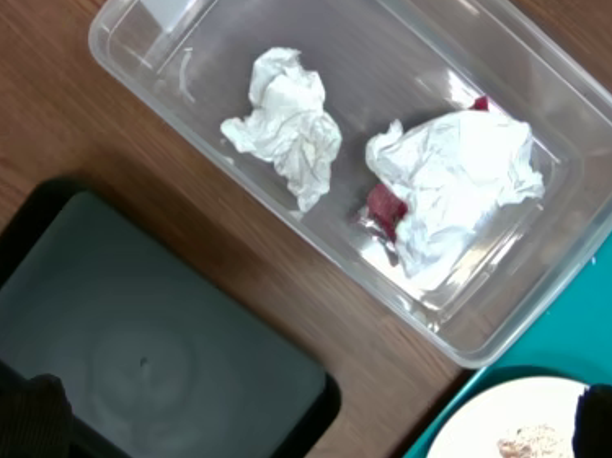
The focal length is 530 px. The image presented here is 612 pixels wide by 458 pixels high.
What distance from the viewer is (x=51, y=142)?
41.5cm

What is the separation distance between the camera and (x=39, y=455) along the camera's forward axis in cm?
8.8

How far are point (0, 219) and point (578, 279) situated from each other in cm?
45.8

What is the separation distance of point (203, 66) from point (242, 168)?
8.5 centimetres

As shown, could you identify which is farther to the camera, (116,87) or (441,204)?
(116,87)

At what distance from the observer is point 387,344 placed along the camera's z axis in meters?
0.42

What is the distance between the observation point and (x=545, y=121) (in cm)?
40.3

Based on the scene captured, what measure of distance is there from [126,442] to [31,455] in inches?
14.76

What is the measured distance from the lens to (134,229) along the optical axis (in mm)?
416

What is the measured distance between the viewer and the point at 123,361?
42.0 centimetres

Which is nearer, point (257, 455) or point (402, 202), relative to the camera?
point (402, 202)

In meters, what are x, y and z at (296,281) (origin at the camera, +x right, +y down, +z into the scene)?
(-0.007, 0.041, 0.421)

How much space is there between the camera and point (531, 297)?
0.32 metres

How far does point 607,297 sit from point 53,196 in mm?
445

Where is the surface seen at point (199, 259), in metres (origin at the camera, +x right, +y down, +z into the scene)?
(-0.083, 0.024, 0.420)

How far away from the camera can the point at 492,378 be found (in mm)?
421

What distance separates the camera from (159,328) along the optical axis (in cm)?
41.9

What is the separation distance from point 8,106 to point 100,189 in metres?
0.10

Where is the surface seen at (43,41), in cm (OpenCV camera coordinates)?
(-20.3, -14.5, 41.2)
